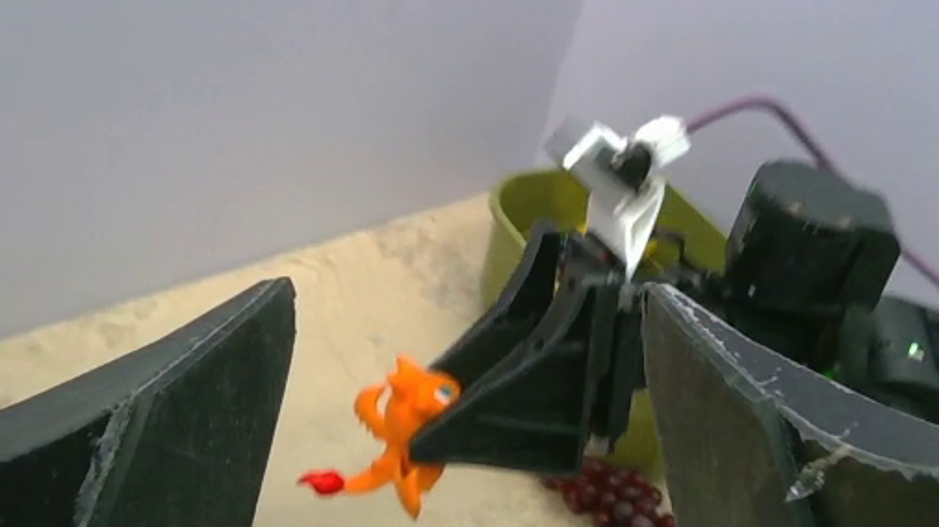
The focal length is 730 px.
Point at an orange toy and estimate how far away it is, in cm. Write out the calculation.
Location: (422, 396)
Endpoints: (361, 492), (429, 370)
Size in the image = √((429 − 361)² + (492 − 370)²) = 140 px
True size ≈ 7.0 cm
Distance = focal length × true size / size in the image = 730 × 7.0 / 140 = 36.5 cm
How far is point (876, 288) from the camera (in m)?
0.339
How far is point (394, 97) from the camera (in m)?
0.900
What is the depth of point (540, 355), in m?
0.324
